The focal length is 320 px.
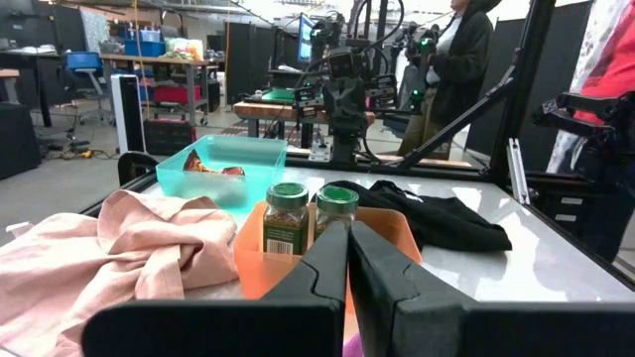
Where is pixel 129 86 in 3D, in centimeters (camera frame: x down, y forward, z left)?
(-68.2, 229.4, 136.9)

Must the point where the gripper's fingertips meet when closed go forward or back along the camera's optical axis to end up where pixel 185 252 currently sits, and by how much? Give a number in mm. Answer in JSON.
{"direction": "forward", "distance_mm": 228}

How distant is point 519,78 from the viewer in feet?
2.249

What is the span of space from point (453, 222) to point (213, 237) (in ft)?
1.098

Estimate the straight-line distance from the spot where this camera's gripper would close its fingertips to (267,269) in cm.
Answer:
22.1

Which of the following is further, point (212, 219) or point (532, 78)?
point (532, 78)

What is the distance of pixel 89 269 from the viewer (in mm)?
328

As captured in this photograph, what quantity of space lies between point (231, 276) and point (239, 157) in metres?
0.446

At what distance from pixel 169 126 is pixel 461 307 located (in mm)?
4051

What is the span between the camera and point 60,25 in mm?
3683

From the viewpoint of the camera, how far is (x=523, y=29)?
2.182ft

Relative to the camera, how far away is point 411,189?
0.688 metres

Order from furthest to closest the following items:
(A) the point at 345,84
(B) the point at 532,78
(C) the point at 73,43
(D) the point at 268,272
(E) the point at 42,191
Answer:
1. (C) the point at 73,43
2. (E) the point at 42,191
3. (B) the point at 532,78
4. (A) the point at 345,84
5. (D) the point at 268,272

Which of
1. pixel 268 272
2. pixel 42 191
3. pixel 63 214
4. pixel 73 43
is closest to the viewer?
pixel 268 272

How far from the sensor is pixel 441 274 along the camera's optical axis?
0.410 metres

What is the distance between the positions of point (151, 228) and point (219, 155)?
425mm

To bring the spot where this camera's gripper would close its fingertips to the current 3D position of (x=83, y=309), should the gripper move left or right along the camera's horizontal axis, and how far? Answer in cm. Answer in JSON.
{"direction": "left", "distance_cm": 20.9}

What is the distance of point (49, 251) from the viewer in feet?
1.179

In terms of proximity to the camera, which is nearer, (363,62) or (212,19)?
(363,62)

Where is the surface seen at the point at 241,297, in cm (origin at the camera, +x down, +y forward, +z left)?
(12.3, 34.2, 8.3)

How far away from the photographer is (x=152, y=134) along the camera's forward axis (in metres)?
3.696

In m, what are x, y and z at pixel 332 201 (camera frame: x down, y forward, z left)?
(0.020, 0.322, -0.013)

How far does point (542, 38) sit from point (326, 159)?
518 millimetres

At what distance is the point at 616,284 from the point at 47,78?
16.299ft

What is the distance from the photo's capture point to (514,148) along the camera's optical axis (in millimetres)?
720

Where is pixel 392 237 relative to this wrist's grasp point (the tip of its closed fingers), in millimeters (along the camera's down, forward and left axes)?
(52, 301, -83)

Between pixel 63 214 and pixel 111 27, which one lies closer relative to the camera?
pixel 63 214
